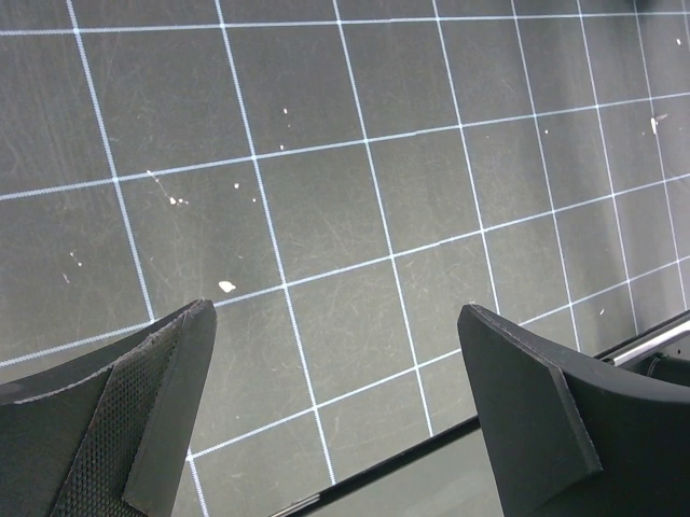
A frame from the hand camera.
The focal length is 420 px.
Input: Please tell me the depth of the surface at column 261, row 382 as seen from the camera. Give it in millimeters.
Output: 344 millimeters
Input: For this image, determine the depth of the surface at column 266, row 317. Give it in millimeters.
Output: 346 millimeters
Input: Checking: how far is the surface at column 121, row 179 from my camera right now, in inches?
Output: 12 inches
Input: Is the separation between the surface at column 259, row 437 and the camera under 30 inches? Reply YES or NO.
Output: YES
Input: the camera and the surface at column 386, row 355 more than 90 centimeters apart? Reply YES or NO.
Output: NO
